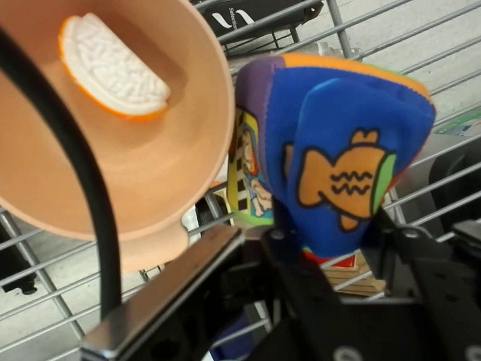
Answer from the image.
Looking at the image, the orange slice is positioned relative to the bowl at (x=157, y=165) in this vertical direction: up.
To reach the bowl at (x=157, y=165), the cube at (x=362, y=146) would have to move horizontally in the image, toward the left.
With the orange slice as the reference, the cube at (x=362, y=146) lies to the right in the picture.
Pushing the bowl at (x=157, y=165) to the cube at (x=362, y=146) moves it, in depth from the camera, closer
